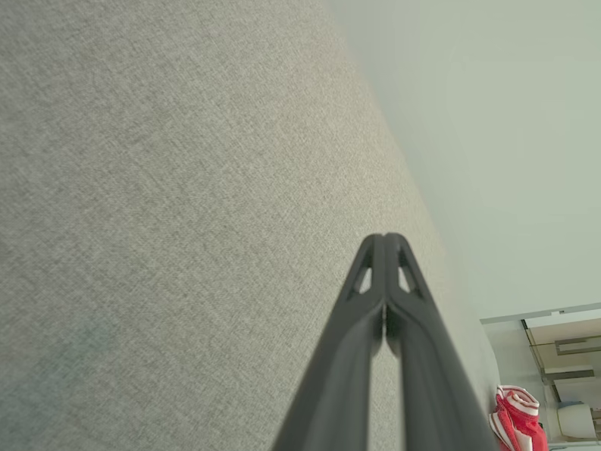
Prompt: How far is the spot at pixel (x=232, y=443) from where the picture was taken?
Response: 7.0 inches

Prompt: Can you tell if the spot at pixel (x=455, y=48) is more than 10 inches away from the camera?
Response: yes

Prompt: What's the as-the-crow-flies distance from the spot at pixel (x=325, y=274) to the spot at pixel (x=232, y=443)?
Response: 4.1 inches

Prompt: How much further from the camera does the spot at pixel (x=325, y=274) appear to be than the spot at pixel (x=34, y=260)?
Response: 4.0 inches

